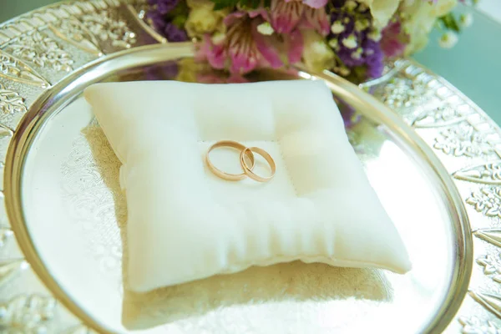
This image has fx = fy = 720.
Comparing the pair of gold rings at <243, 162> with the pink flower at <242, 44>, the object at greater depth is the pink flower.
Comparing the white satin pillow at <245, 209> with the spot at pixel <7, 86>, the object at greater depth is the spot at pixel <7, 86>.
Comparing the spot at pixel <295, 147> with the spot at pixel <460, 107>, the object at greater depth is the spot at pixel <460, 107>.
The pink flower at <242, 44> and the white satin pillow at <245, 209> sit about 4.9 inches from each other.
From the viewpoint of this photo, the spot at pixel <476, 165> is 15.9 inches away.
The 3D distance between the spot at pixel <460, 107> and the pair of gold rings at <243, 162> comes to 6.6 inches.
